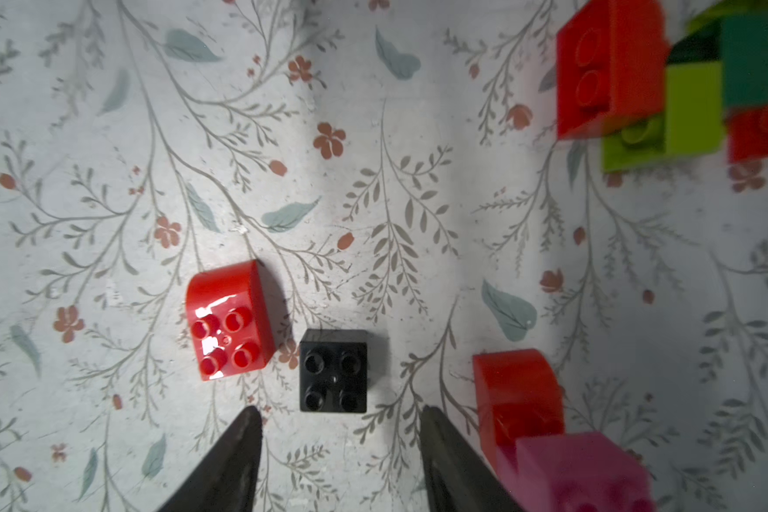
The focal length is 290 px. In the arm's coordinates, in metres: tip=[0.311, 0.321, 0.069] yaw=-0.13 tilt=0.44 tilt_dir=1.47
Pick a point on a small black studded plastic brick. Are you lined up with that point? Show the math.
Small black studded plastic brick: pixel (333, 370)
Spot straight below the gripper: (346, 374)
Offset right in the picture ≈ -0.006 m
Offset up in the picture ≈ 0.001 m
Picture right, in the arm's axes = (cos(yaw), sin(yaw)) = (cos(-0.13), sin(-0.13)) = (0.992, -0.130)
Picture up, in the arm's axes = (-sin(yaw), cos(yaw)) = (0.130, 0.992)
Move = offset right · picture right + offset up · picture up = -0.006 · (0.992, -0.130) + 0.001 · (0.130, 0.992) = (-0.006, 0.002) m
Target = tip + move = (0.311, 0.321) + (-0.006, 0.002) = (0.305, 0.323) m
Length of the move = √((-0.006)² + 0.002²) = 0.006 m
Lined up (within 0.02 m)? 0.006 < 0.02, so yes
